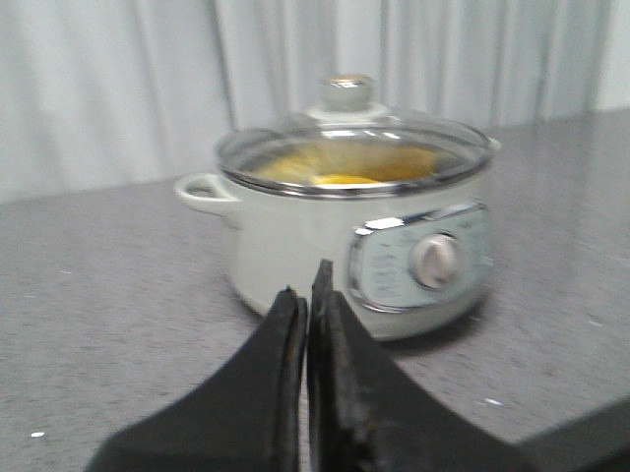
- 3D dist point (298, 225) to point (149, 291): 22.1 cm
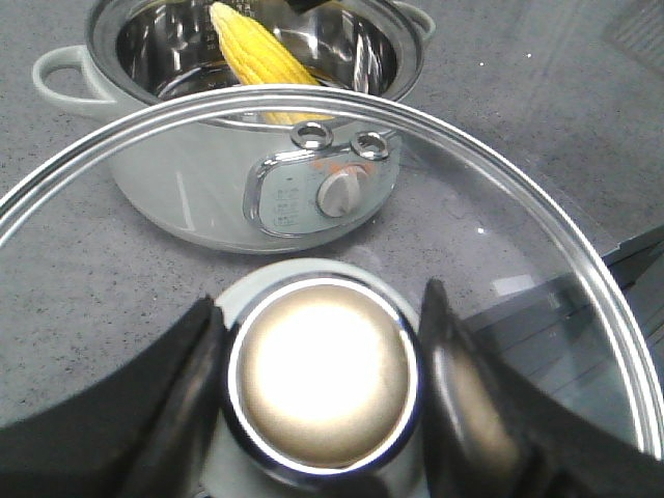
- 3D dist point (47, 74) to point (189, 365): 31.8 cm
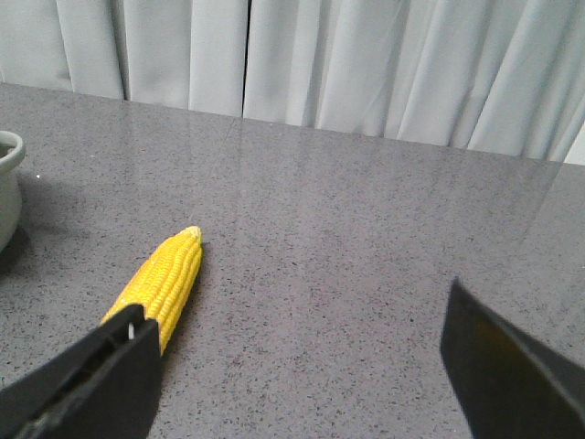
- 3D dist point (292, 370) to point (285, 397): 2.4 cm
